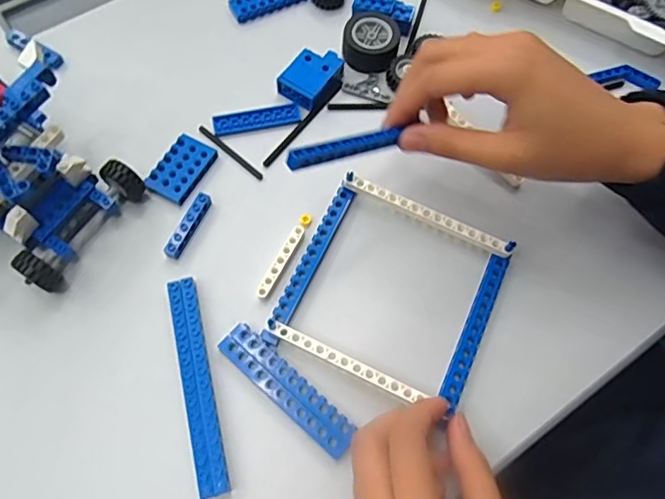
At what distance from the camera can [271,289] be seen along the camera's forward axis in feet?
1.11

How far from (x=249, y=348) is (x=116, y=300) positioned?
9.3 cm

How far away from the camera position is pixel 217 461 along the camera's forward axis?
298 millimetres

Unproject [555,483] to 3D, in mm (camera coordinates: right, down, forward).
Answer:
(165, 173, 404)

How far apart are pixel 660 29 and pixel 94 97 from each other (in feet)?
1.39

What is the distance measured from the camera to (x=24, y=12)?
1.419ft

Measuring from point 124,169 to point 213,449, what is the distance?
18.3cm

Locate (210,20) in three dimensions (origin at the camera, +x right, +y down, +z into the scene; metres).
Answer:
(-0.100, -0.186, 0.436)

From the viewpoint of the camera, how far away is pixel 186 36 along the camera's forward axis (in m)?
0.43

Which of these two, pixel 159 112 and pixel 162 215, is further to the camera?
pixel 159 112

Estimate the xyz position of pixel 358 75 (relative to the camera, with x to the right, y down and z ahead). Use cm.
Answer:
(2.0, -13.3, 41.5)

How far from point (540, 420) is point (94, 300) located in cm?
28.5

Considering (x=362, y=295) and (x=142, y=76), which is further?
(x=142, y=76)

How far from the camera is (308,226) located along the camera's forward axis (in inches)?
14.19

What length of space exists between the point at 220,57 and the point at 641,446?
1.409 feet

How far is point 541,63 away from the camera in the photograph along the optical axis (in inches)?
10.94

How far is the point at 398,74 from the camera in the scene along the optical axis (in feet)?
1.31

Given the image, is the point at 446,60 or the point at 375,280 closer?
the point at 446,60

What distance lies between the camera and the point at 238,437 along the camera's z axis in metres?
0.31

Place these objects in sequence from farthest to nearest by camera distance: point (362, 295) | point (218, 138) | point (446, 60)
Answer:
point (218, 138), point (362, 295), point (446, 60)

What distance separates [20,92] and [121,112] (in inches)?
4.32

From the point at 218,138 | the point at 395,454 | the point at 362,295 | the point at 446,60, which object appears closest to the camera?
the point at 395,454

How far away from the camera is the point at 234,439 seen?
30.8cm
